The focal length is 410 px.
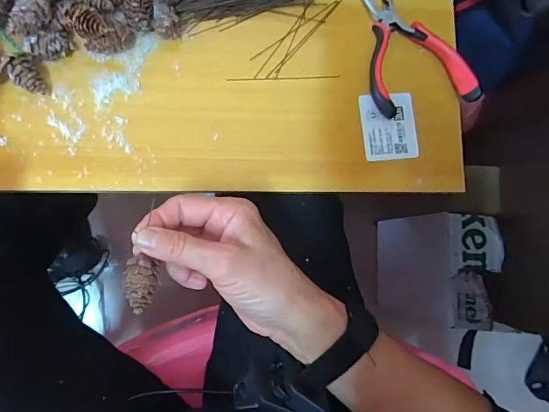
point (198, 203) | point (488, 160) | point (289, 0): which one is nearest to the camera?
point (198, 203)

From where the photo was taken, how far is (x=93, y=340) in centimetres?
42.6

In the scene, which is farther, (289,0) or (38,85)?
(289,0)

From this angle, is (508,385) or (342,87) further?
(508,385)

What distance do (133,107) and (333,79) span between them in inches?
6.86

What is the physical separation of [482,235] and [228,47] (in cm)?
49.1

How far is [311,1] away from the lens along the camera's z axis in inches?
14.38

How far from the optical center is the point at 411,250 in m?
0.792

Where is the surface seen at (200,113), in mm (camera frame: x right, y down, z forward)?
(-64, -78, 338)

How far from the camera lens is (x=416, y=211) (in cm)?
80.7

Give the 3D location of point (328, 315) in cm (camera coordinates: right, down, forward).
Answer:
(3.2, 7.0, 26.3)

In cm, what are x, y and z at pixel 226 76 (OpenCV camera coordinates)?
(-4.3, -11.0, 34.4)

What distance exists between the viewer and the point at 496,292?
2.775 feet

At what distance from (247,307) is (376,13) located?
286mm

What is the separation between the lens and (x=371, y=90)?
1.205 ft

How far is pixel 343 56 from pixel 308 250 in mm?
176

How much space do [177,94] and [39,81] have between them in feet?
0.353

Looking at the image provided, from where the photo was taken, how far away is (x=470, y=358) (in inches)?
36.14

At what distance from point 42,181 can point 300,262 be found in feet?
0.757

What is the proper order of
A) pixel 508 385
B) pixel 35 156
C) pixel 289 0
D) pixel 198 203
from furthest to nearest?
pixel 508 385 > pixel 289 0 > pixel 35 156 > pixel 198 203

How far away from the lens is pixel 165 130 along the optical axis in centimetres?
32.9

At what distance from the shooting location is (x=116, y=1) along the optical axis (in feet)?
1.015

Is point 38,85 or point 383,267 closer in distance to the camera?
point 38,85
